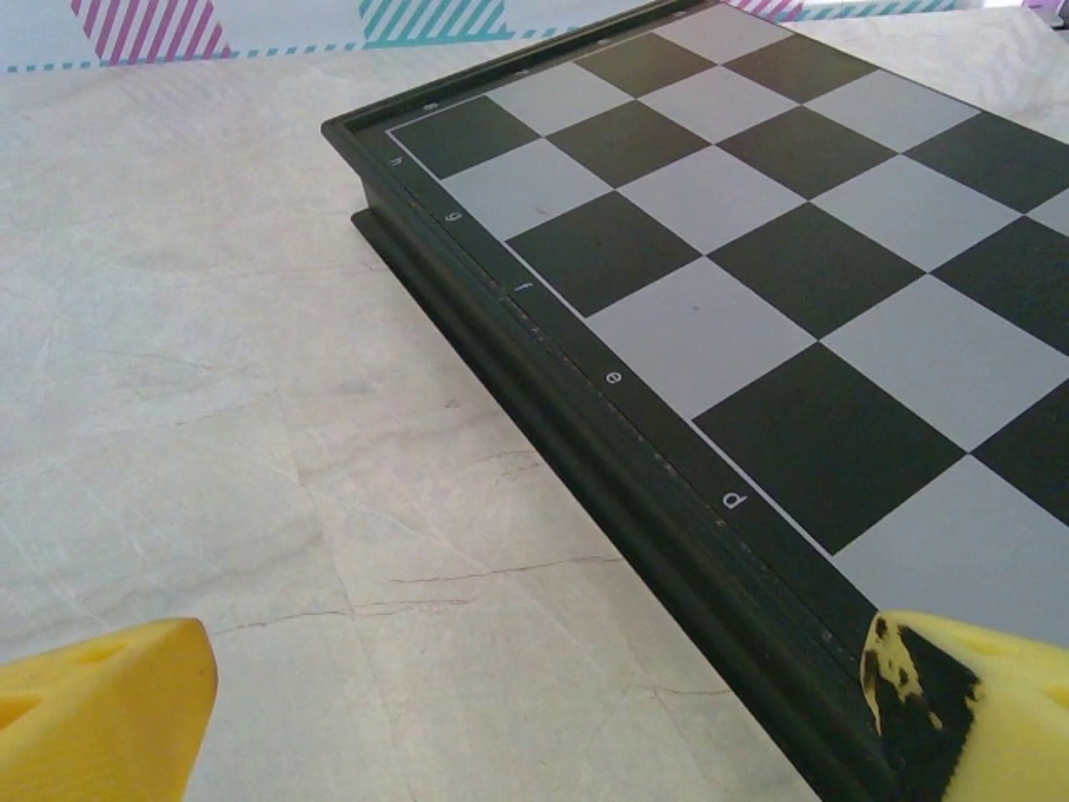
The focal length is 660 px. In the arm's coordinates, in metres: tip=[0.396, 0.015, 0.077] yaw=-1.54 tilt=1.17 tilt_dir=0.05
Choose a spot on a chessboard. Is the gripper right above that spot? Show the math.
Chessboard: at (702, 319)
Spot straight below the gripper: (553, 759)
Offset right in the image ~ 0.041 m
Offset up in the image ~ 0.088 m
Image right, in the arm's axes = (cos(yaw), sin(yaw)) = (cos(-1.54), sin(-1.54)) = (0.031, -1.000)
Image up, in the arm's axes = (-sin(yaw), cos(yaw)) = (1.000, 0.031)
Move = offset right * image right + offset up * image up = 0.041 * (0.031, -1.000) + 0.088 * (1.000, 0.031) = (0.089, -0.038) m
New position = tip + move = (0.396, 0.015) + (0.089, -0.038) = (0.485, -0.023) m
Distance to move = sqrt(0.089**2 + (-0.038)**2) = 0.097 m
Lined up (within 0.02 m)? 0.097 >= 0.02, so no
